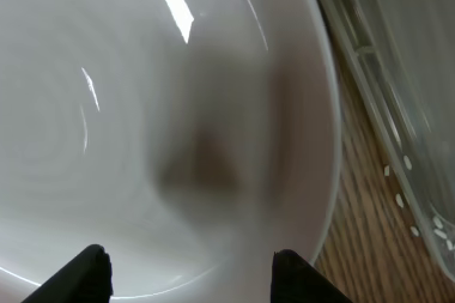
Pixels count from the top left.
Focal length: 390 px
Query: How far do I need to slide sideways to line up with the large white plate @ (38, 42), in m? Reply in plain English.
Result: Approximately 0.054 m to the left.
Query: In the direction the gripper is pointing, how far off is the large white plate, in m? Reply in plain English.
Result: 0.066 m forward.
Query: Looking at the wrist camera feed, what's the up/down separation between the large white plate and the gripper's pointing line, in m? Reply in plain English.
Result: Nudge it 0.039 m up.
